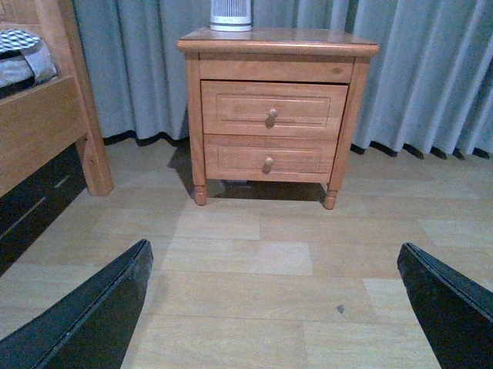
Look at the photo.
Q1. What's the drawer at (236, 108)'s width? Answer in inches.
A1. 5.2

Q2. How much length does the drawer at (236, 108) have? Answer in inches.
A2. 13.9

Q3. Work out how far the drawer at (236, 108) is from the nightstand at (276, 92). Answer in inches.
A3. 4.1

